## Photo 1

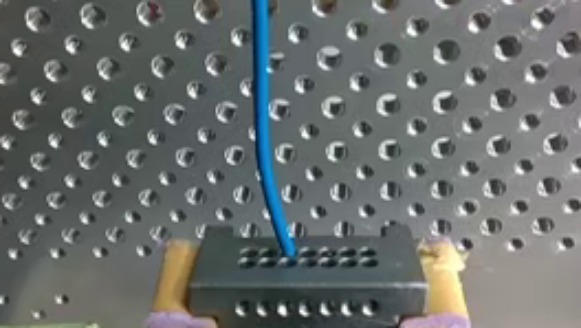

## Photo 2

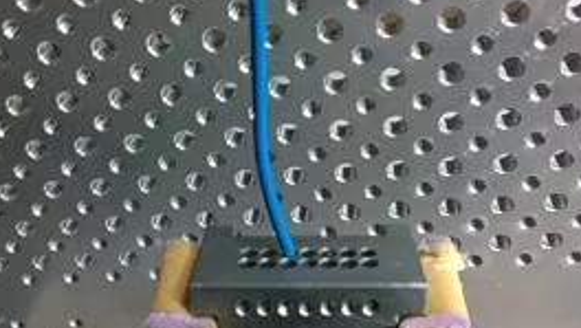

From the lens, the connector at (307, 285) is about 11 cm away.
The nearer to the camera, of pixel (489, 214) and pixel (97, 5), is pixel (97, 5).
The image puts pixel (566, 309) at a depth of 29 cm.
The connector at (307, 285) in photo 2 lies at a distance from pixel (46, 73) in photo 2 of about 17 cm.
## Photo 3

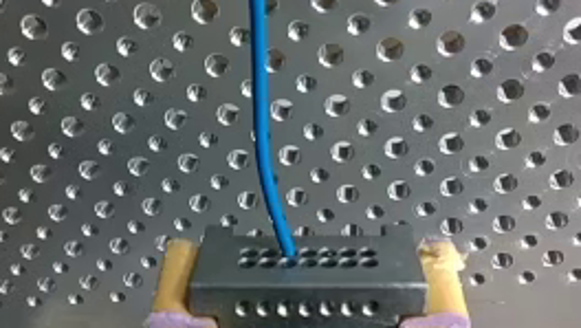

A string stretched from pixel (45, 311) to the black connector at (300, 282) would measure 23 cm.
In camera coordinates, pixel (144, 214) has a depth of 28 cm.
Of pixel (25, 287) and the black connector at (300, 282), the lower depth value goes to the black connector at (300, 282).
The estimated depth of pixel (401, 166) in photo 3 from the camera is 25 cm.
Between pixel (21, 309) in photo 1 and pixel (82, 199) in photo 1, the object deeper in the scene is pixel (21, 309) in photo 1.
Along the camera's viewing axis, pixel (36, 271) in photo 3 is 30 cm out.
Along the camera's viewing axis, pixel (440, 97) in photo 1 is 25 cm out.
